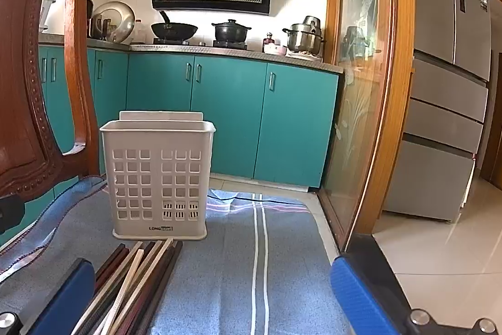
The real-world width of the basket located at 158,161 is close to 127 mm.
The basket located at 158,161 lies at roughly 331 mm from the camera.
